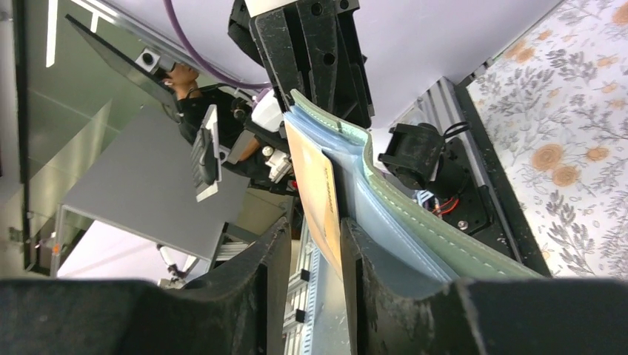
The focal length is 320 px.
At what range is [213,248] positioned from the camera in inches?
87.17

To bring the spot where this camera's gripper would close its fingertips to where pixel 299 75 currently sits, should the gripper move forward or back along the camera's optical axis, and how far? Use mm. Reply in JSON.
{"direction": "forward", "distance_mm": 61}

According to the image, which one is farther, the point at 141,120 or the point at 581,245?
the point at 141,120

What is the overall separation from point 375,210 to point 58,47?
3257 millimetres

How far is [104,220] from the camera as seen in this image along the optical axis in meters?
1.941

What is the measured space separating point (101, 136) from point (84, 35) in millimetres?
3011

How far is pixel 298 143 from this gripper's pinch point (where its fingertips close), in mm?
38

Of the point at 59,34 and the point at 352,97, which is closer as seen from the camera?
the point at 352,97

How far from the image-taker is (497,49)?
66.6 centimetres

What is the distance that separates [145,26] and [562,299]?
84.3cm

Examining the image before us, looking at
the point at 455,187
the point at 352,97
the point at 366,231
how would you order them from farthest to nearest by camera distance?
the point at 455,187 > the point at 352,97 > the point at 366,231

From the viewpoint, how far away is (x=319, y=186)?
0.149 m

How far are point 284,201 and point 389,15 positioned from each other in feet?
9.111

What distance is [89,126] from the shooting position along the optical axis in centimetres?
298.4

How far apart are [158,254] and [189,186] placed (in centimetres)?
114.7

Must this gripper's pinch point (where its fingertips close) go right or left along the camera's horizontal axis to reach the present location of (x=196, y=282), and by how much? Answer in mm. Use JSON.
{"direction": "left", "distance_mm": 26}

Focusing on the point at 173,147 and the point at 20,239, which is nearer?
the point at 173,147

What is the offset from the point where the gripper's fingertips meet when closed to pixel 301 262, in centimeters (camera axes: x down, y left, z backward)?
(21.5, 4.5, -76.4)

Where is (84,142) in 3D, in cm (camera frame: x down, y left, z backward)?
(-38.4, 229.0, -312.4)

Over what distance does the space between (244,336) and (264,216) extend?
330.3 centimetres

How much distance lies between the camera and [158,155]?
2299mm

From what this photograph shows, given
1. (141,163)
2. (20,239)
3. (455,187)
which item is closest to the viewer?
(455,187)

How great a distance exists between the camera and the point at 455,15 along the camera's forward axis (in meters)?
0.626

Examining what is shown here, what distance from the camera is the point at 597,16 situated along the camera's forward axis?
45.3 centimetres

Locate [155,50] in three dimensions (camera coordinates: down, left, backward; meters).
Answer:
(-0.293, 0.361, -0.712)

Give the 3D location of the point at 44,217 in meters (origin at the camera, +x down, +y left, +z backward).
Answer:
(0.447, 3.394, -3.945)

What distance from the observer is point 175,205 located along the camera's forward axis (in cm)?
220.0
